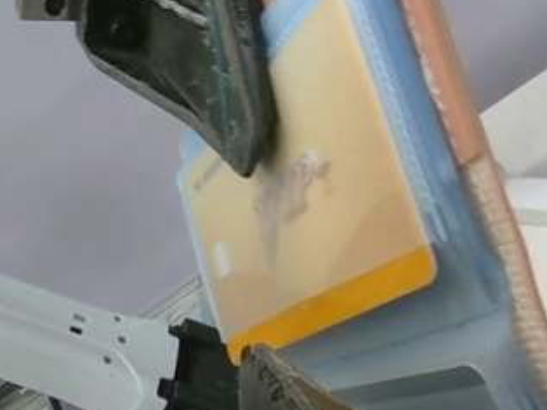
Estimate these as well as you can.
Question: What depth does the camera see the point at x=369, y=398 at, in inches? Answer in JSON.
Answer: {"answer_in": 6.2}

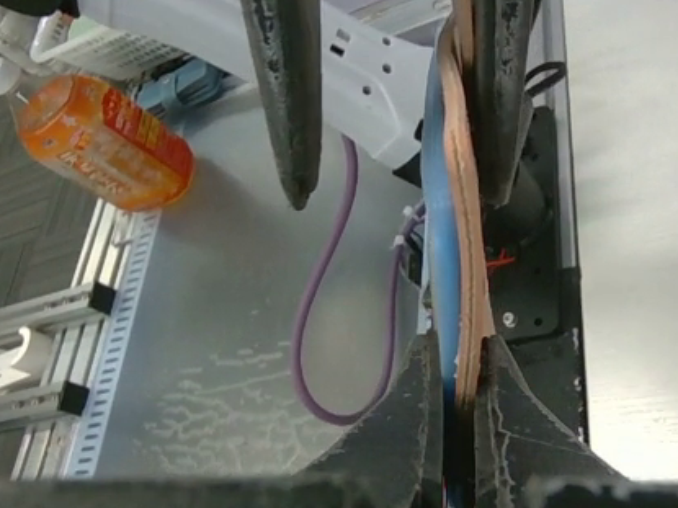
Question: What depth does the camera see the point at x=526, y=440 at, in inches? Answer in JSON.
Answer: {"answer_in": 3.4}

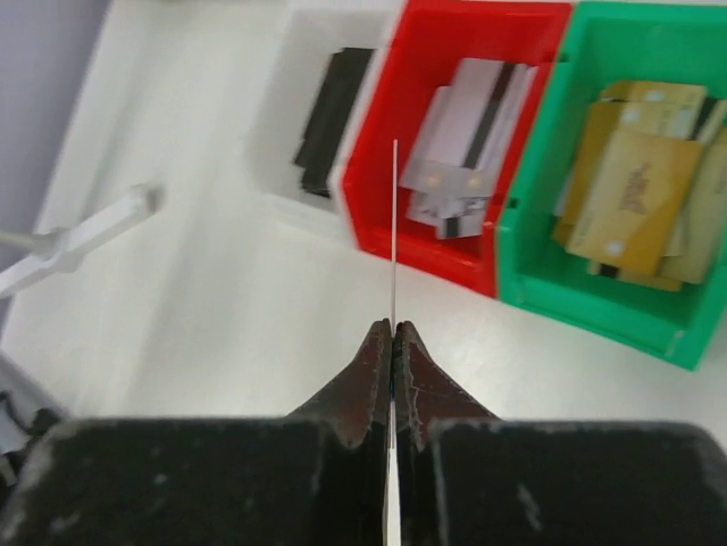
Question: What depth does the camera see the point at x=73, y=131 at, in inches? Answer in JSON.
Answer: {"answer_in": 28.7}

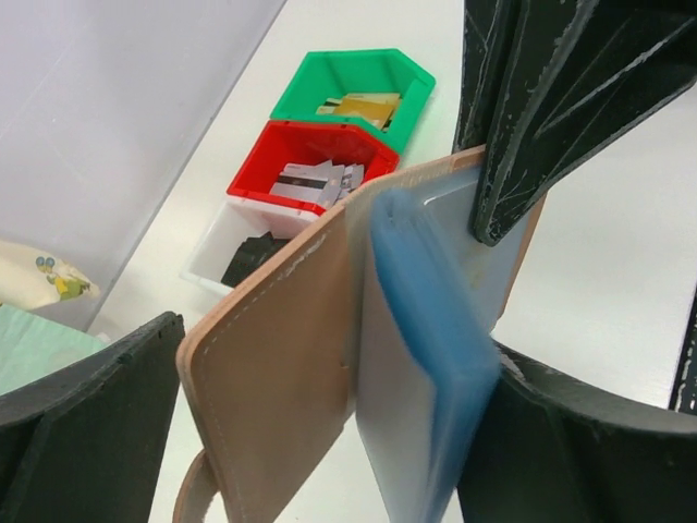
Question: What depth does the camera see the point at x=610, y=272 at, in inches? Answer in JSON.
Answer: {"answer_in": 17.7}

